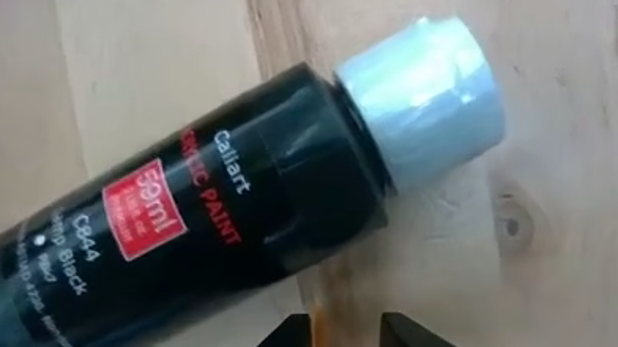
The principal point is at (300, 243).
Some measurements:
Input: From the gripper camera's point of view, where exactly is the black bottle? Please answer with x, y, z in inches using the axes x right, y down, z forward.
Output: (-0.3, -0.3, 3.2)
